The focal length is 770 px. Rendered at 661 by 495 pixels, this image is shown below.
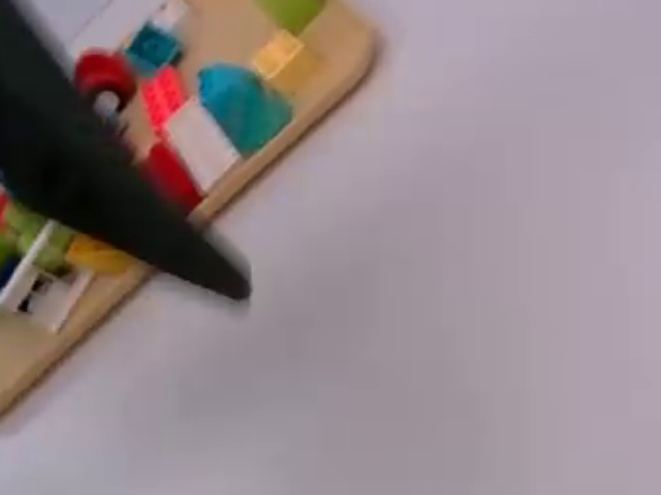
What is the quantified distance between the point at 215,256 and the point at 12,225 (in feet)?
1.459

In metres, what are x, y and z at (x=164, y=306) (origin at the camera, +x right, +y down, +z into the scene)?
(-0.101, 0.038, 0.483)

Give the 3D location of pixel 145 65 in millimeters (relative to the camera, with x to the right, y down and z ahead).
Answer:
(-142, -140, 634)

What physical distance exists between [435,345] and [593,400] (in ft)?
0.269

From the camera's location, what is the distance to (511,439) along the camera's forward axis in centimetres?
29.9

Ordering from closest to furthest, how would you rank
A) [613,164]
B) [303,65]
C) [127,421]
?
[613,164] → [127,421] → [303,65]

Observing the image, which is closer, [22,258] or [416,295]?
[416,295]

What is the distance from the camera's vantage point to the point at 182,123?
1.802 ft

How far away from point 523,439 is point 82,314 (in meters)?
0.325

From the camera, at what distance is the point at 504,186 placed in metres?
0.375

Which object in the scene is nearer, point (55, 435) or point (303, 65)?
point (55, 435)

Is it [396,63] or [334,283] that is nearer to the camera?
[334,283]

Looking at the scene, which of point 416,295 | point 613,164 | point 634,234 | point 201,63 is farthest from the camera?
point 201,63

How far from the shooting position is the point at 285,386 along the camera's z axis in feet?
1.271

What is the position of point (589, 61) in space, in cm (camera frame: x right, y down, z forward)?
(13.1, -9.4, 38.7)

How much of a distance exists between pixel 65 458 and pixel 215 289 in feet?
1.109

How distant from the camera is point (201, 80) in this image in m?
0.531

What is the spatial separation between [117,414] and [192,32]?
336 mm

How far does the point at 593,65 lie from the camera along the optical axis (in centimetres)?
38.4

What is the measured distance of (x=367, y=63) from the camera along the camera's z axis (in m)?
0.486

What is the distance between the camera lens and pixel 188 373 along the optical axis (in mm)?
436

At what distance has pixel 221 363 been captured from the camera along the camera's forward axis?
1.397 feet

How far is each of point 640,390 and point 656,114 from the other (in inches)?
5.40
